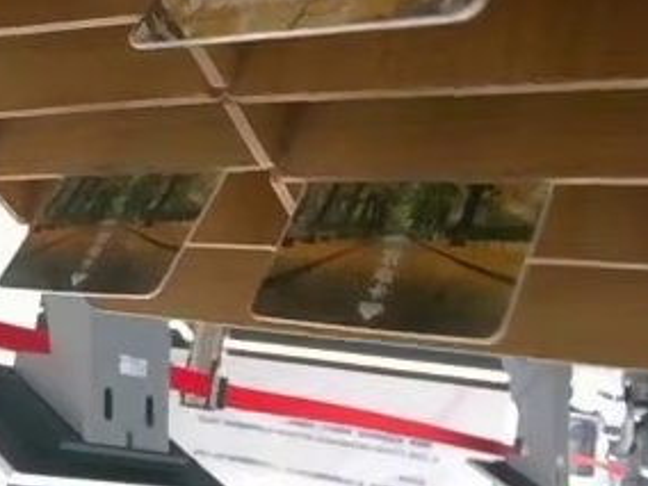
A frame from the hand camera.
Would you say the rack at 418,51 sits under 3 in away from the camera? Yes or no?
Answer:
No.
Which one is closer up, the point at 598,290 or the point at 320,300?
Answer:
The point at 320,300.
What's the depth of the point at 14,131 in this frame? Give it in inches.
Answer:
~10.8 in.
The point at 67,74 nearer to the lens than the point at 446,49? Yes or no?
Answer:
No.
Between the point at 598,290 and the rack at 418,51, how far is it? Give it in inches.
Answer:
~3.1 in.
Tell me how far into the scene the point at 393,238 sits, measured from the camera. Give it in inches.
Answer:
~8.6 in.
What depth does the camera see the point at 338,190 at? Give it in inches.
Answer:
~9.2 in.
